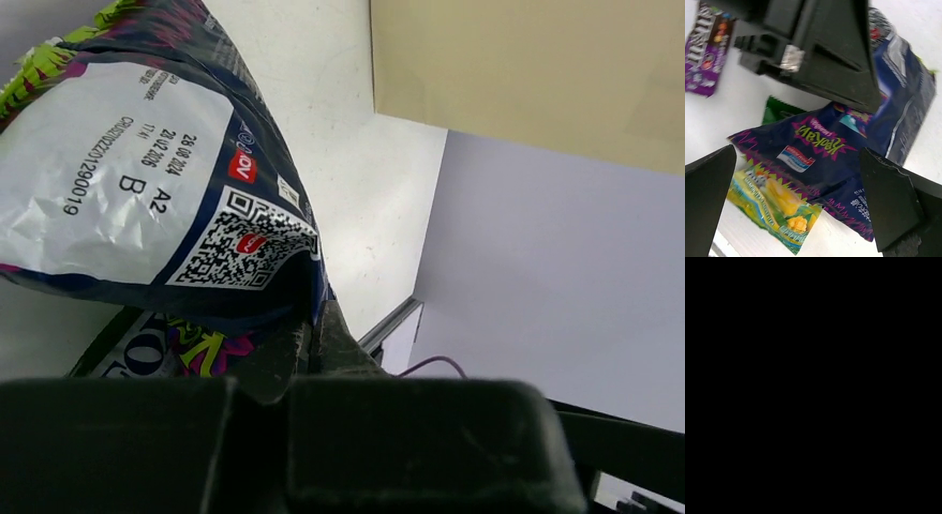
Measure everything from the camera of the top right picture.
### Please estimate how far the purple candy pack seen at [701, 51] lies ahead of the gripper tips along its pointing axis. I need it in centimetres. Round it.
17

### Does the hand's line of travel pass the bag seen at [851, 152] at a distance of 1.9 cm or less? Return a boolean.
False

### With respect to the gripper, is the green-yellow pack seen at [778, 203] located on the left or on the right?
left

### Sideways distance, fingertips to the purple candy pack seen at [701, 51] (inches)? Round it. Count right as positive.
-5

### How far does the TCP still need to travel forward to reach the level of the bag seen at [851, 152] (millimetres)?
12

